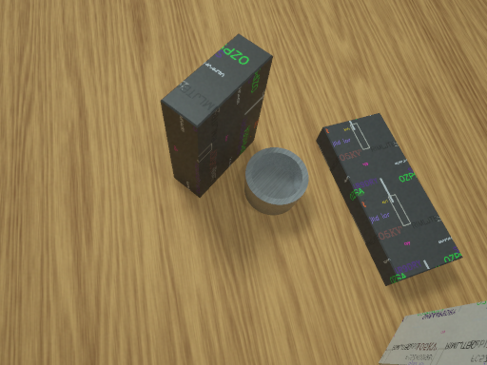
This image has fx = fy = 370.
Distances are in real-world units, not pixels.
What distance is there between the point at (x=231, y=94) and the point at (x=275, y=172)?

4 inches

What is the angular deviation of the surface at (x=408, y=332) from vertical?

0°

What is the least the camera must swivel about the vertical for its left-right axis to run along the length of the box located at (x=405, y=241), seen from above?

71°

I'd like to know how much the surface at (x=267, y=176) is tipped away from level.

0°

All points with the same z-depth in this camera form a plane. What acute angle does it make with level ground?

25°

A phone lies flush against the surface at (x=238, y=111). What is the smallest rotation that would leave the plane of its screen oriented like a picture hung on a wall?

0°

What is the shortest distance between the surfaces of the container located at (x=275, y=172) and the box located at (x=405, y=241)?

1 inch

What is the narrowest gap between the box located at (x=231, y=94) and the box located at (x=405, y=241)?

2 inches

